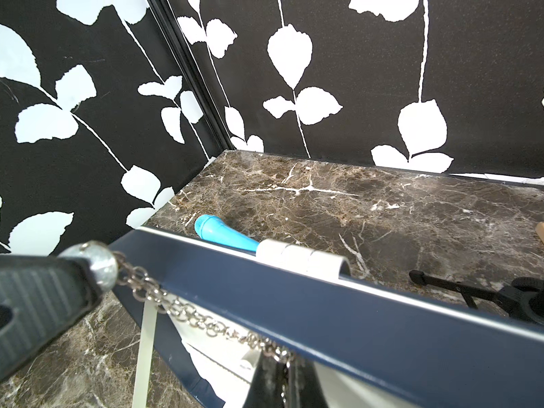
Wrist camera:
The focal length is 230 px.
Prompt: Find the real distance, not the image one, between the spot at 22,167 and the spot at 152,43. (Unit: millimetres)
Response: They're about 353 millimetres apart.

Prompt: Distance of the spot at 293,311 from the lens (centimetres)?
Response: It's 7.5 centimetres away.

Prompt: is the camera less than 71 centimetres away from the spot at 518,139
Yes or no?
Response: yes

